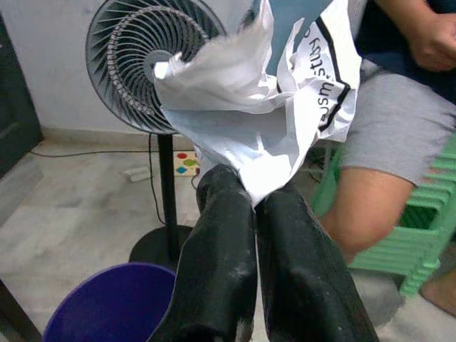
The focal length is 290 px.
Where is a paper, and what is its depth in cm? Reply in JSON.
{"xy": [247, 125], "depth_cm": 9.9}
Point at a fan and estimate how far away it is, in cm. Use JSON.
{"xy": [133, 35], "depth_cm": 49.3}
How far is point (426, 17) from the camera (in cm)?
51.1
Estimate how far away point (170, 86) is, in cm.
8.8
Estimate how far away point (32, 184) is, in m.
1.200
